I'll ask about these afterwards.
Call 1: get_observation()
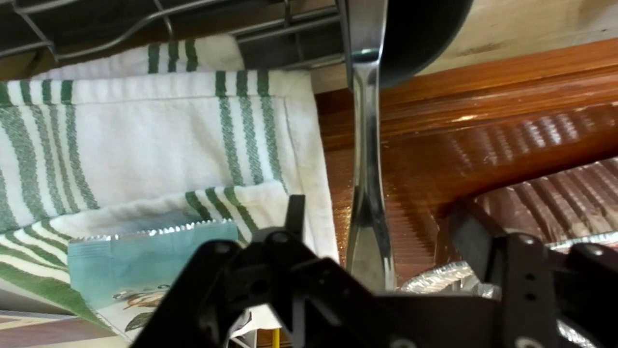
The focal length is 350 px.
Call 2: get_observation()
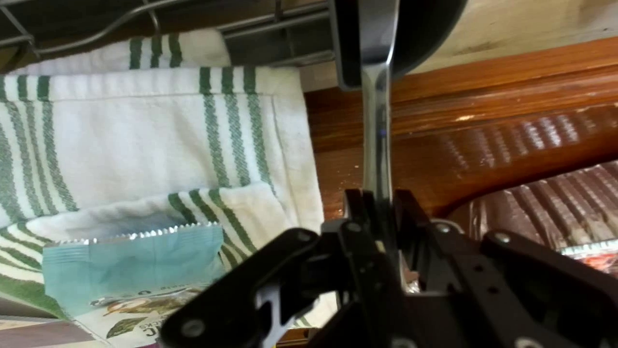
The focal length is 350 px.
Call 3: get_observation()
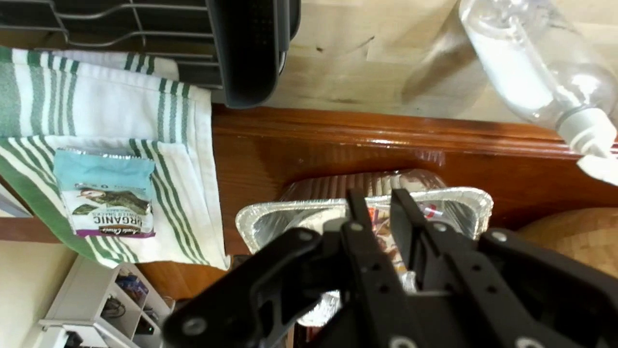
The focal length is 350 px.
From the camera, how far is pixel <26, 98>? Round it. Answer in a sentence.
Looking through the camera, pixel <26, 98> is about 36 centimetres away.

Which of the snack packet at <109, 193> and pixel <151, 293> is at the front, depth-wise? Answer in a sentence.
Depth-wise, of the snack packet at <109, 193> and pixel <151, 293>, the nearer is the snack packet at <109, 193>.

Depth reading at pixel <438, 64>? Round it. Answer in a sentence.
The distance from the camera to pixel <438, 64> is 47 centimetres.

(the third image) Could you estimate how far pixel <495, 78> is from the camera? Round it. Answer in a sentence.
From the lens, pixel <495, 78> is about 35 centimetres away.

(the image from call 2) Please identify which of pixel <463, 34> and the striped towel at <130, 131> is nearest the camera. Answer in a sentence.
Out of pixel <463, 34> and the striped towel at <130, 131>, closest to the camera is the striped towel at <130, 131>.

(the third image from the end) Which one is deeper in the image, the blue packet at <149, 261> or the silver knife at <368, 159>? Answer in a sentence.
Of the silver knife at <368, 159> and the blue packet at <149, 261>, the more distant from the viewpoint is the blue packet.

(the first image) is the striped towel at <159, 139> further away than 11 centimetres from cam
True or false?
true

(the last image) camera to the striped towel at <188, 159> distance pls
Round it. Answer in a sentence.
The distance from the camera to the striped towel at <188, 159> is 38 centimetres.

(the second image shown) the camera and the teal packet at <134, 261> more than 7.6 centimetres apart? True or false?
true

